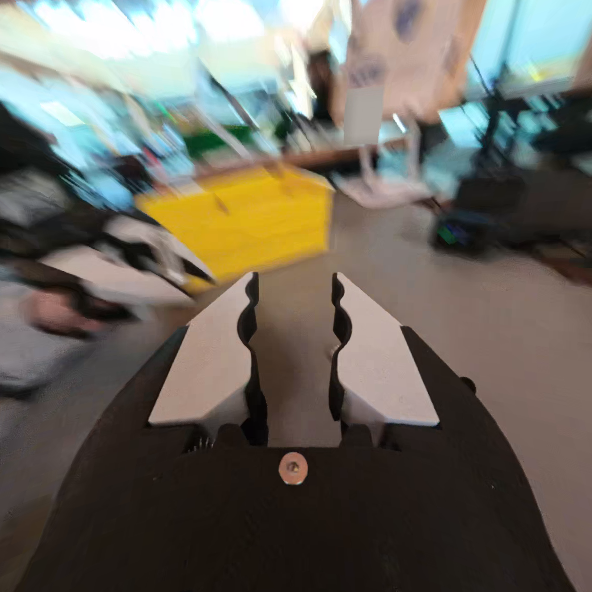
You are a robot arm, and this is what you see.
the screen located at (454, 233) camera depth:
33 centimeters.
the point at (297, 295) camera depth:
32 centimeters.
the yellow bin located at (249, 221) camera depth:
34 centimeters.
